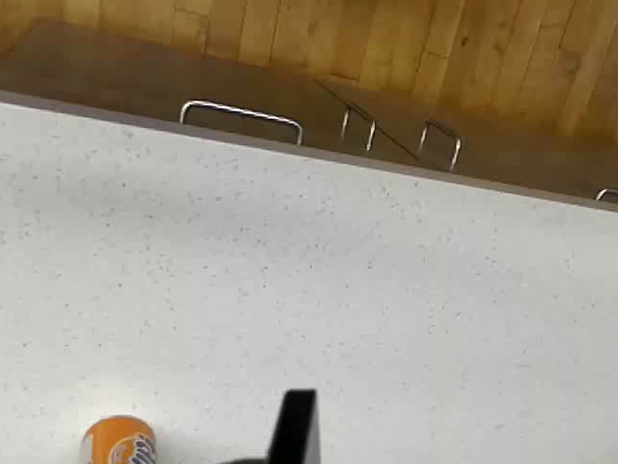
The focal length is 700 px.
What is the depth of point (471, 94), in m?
1.416
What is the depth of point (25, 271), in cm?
48.4
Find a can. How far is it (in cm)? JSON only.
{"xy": [120, 438], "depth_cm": 53.4}
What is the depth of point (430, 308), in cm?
60.3
